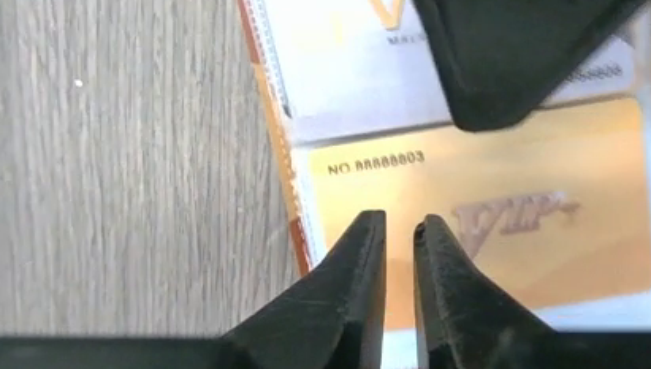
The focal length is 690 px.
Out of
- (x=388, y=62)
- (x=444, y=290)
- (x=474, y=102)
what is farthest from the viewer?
(x=388, y=62)

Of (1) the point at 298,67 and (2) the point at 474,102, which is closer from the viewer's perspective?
(2) the point at 474,102

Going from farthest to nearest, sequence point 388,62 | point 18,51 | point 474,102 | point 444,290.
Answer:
point 18,51, point 388,62, point 474,102, point 444,290

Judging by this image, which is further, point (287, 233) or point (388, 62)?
point (287, 233)

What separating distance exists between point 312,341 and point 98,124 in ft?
0.43

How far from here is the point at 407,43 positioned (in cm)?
16.0

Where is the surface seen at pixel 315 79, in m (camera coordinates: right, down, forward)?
(-0.002, -0.025, 0.166)

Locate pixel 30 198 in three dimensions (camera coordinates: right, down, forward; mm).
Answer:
(-81, 4, 202)

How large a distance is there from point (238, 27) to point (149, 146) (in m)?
0.04

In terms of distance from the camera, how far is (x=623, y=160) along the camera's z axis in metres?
0.17

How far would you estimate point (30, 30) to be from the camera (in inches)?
7.29

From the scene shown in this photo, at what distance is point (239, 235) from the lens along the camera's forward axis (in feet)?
0.65

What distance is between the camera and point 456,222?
0.18 meters

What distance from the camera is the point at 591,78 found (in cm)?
16.0

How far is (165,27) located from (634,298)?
0.14 m

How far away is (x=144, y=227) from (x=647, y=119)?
139 millimetres

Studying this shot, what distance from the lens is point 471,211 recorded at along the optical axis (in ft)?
0.58

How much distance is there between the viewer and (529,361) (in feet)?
0.12

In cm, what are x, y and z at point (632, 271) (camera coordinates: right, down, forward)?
(8.2, 2.4, 17.6)

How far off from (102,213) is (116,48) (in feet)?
0.15

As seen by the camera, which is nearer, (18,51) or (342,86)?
(342,86)

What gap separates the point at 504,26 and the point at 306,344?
0.06m

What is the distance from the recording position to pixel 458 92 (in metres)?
0.12
